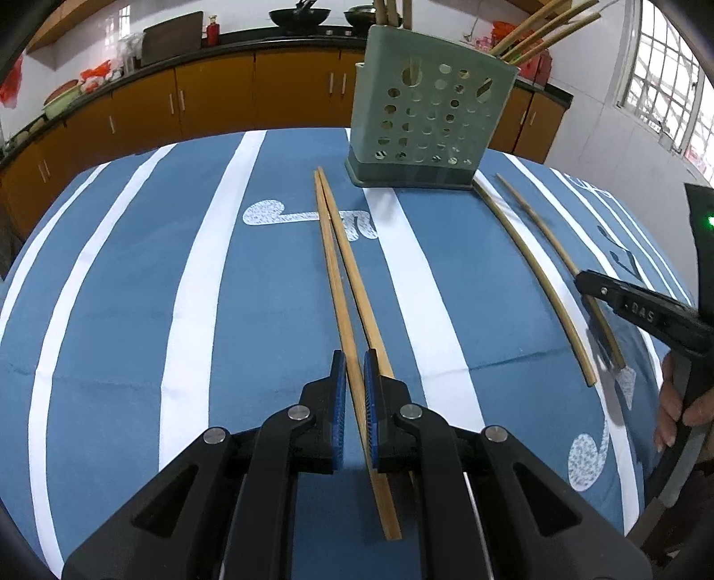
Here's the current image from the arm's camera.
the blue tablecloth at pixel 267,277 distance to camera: 159 millimetres
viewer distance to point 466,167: 237 millimetres
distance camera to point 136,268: 150 millimetres
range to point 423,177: 239 millimetres
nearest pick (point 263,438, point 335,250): point 263,438
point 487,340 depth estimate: 148 millimetres
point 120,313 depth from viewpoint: 127 millimetres
